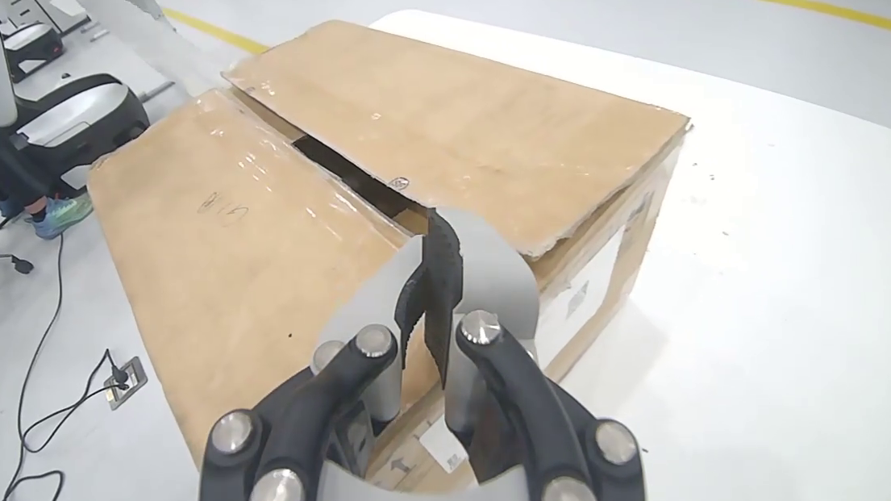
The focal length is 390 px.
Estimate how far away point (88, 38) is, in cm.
327.8
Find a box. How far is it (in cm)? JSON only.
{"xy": [272, 192], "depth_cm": 19.5}
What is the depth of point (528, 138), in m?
0.19
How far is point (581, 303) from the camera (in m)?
0.20
